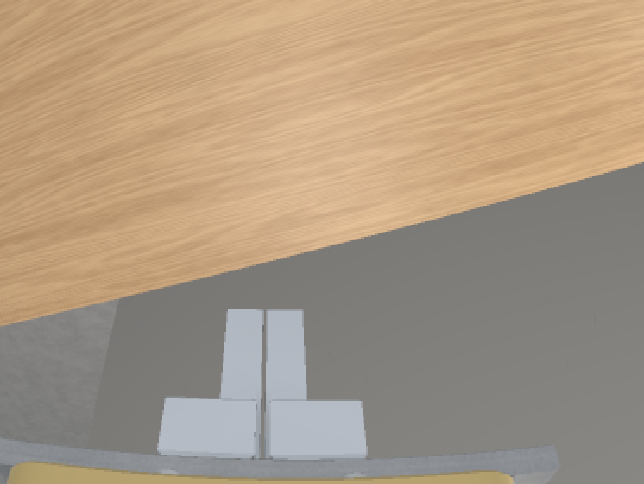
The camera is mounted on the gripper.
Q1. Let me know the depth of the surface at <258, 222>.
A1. 50.8 centimetres from the camera.

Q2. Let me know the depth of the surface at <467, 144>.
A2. 46.5 centimetres from the camera.

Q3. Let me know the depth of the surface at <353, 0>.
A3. 37.2 centimetres from the camera.

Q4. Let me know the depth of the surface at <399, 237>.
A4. 95.1 centimetres from the camera.

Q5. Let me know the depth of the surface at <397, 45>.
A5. 39.9 centimetres from the camera.

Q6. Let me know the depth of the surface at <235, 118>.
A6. 43.2 centimetres from the camera.

